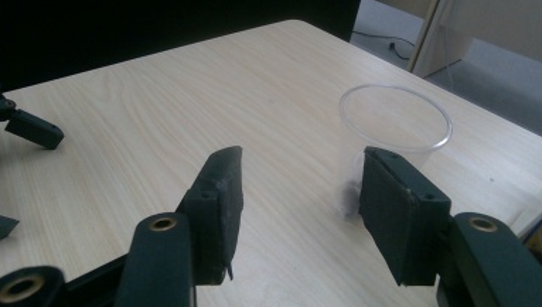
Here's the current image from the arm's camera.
camera depth of the spot at pixel x=54, y=57 (cm): 60.7
depth excess of the spot at pixel x=406, y=24 over the spot at pixel x=212, y=242 (cm): 211.2
closest between the spot at pixel x=457, y=211 and the spot at pixel x=469, y=87: spot at pixel x=457, y=211
distance camera to the spot at pixel x=10, y=210 (cm): 24.4
the spot at pixel x=437, y=183 observed depth (cm): 28.1
true distance the spot at pixel x=212, y=242 to the spot at pixel x=406, y=24 (cm): 252.2
